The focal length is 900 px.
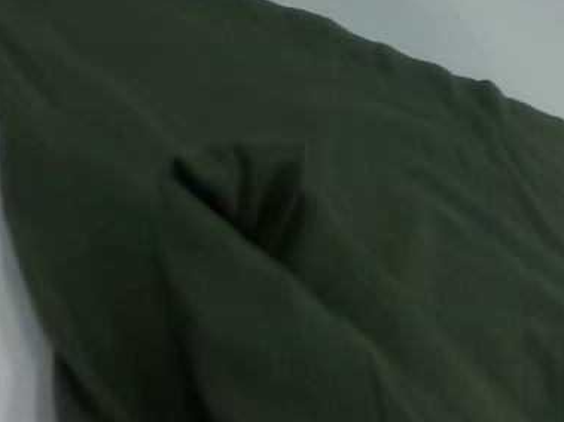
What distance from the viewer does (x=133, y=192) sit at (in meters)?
0.308

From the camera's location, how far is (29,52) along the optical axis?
0.339 meters

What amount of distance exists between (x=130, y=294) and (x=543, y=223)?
0.286m

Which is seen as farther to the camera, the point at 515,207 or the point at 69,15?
the point at 515,207

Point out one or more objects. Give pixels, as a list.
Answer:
- folded ridge [247,187]

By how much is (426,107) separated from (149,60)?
19.4 cm

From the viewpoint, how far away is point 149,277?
0.276 metres

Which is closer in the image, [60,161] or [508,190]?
[60,161]

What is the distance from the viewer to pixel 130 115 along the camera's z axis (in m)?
0.345

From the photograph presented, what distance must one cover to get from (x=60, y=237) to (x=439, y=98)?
0.327 metres

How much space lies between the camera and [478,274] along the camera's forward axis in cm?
40.4

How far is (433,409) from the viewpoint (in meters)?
0.300

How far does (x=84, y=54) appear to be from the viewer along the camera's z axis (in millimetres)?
361

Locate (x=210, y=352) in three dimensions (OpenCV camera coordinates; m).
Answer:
(-0.020, 0.039, 0.249)

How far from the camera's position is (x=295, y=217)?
338 mm

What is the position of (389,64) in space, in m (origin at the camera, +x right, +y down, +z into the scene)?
(0.062, -0.086, 0.542)

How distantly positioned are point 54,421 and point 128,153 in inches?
4.89

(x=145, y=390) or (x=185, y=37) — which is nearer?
(x=145, y=390)
